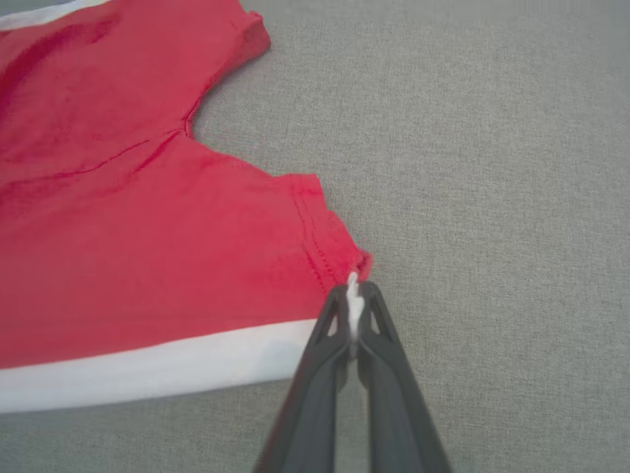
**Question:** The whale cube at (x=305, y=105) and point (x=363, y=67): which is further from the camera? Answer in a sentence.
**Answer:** This photo doesn't show any whale cube.

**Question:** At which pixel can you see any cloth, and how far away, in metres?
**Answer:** (x=92, y=230), 0.205 meters

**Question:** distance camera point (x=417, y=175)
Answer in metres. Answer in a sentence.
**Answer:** Seen from the camera, point (x=417, y=175) lies at a depth of 0.219 meters.

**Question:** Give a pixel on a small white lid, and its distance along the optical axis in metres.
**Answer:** No small white lid in view, so I can't say.

